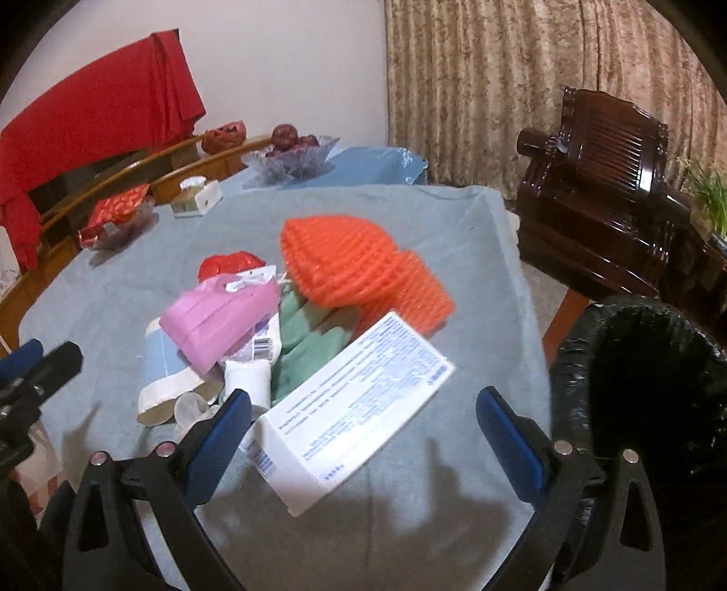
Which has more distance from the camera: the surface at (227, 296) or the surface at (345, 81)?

The surface at (345, 81)

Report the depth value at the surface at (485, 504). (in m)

0.117m

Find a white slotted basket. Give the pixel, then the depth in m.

Not in frame

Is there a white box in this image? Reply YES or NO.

YES

